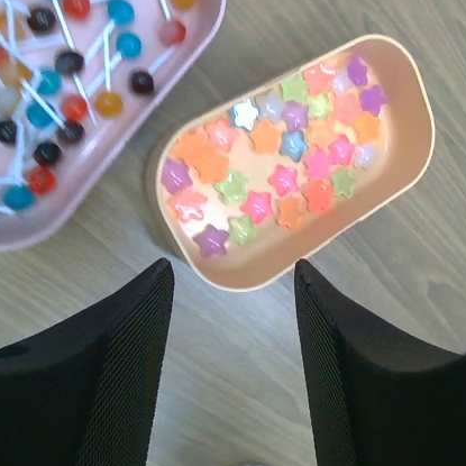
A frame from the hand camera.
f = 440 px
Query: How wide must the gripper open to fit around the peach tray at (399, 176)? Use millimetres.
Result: ~108 millimetres
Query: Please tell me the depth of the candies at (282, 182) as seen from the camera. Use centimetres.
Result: ~30.0 centimetres
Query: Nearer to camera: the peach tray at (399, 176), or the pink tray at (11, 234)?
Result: the pink tray
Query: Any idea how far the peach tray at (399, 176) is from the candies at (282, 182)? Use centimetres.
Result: ~8.6 centimetres
